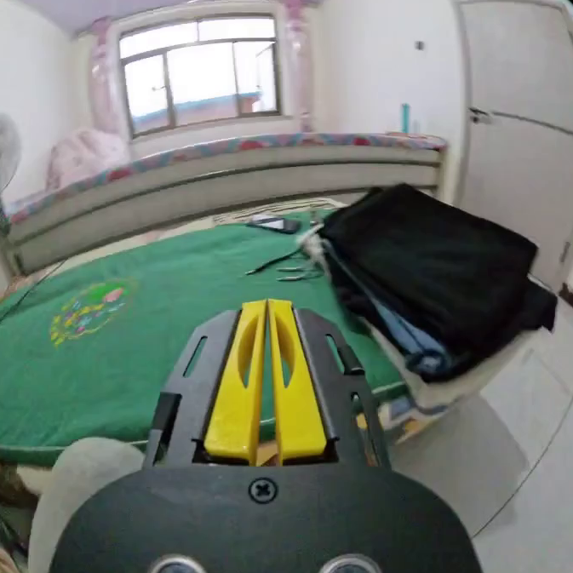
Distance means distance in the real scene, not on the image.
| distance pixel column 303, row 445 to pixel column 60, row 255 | 203 cm |
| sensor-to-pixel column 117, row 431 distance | 24 cm |
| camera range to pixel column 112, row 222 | 131 cm |
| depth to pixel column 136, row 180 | 125 cm |
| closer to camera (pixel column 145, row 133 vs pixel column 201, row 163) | Pixel column 201, row 163 |
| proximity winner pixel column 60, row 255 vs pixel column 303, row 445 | Pixel column 303, row 445 |
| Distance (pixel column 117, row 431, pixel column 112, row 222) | 156 cm |
